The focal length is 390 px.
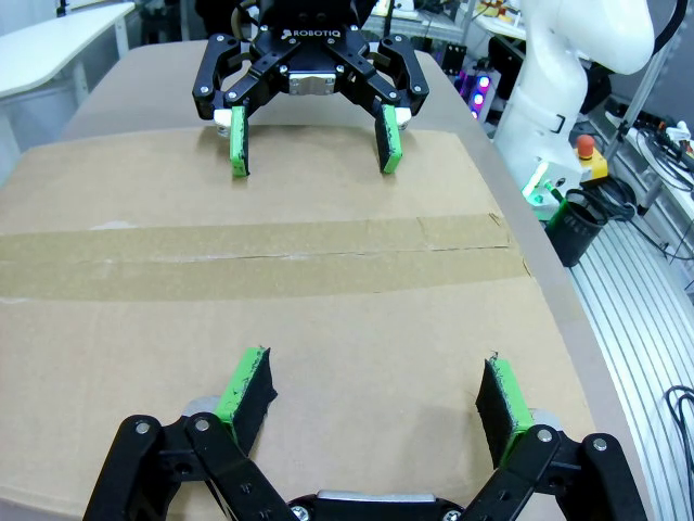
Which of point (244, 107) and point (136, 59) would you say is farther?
point (136, 59)

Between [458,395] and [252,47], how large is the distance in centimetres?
23.9

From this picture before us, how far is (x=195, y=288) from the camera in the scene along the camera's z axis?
0.580ft

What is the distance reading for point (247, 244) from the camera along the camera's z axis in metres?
0.20

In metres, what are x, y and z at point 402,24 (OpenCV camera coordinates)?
(0.216, -0.950, 1.340)

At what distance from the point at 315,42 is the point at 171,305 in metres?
0.19

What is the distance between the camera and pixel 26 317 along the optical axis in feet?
0.47

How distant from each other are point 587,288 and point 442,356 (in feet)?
1.68

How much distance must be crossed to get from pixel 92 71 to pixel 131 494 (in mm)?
1926

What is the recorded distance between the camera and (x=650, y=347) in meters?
0.49

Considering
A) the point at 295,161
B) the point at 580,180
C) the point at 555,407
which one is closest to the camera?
the point at 555,407

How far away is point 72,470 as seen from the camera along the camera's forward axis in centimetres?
10.9

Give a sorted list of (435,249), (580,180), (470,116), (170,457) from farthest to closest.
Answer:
(580,180)
(470,116)
(435,249)
(170,457)

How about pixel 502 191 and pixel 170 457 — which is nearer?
pixel 170 457

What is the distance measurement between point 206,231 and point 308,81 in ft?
0.38

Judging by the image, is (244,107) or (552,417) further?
(244,107)

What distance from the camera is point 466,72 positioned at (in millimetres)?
1830

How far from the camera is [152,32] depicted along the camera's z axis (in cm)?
218.2

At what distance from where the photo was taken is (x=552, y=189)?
0.62 metres

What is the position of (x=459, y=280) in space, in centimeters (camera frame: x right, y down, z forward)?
(5.8, 0.7, 19.9)

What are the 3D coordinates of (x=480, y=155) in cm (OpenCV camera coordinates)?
(17.0, -14.1, 47.1)

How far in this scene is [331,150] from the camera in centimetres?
25.7

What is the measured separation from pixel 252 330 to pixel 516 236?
316 mm
